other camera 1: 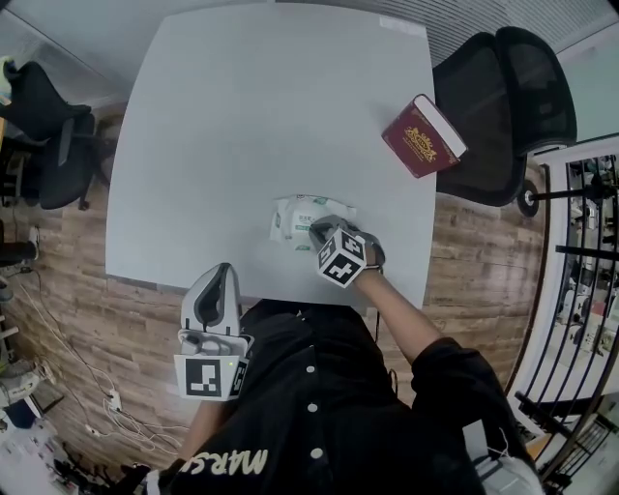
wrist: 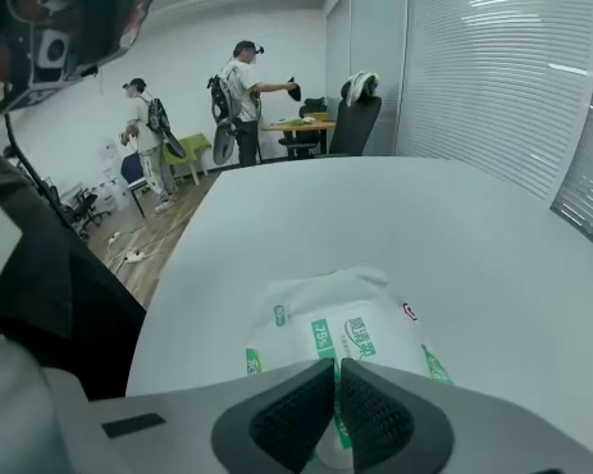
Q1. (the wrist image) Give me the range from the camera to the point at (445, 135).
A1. About 77.1 centimeters from the camera.

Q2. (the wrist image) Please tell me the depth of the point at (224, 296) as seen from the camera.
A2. The point at (224, 296) sits about 20.4 centimeters away.

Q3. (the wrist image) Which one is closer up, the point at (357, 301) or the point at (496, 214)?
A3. Should be the point at (357, 301).

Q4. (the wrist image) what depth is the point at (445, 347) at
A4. It's 11.3 centimeters away.

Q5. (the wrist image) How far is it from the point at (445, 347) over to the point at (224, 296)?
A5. I'd say 22.0 centimeters.

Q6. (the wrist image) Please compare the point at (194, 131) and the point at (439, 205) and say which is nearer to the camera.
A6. The point at (439, 205), by the look of it.

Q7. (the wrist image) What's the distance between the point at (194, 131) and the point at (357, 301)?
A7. Looks like 400.5 centimeters.

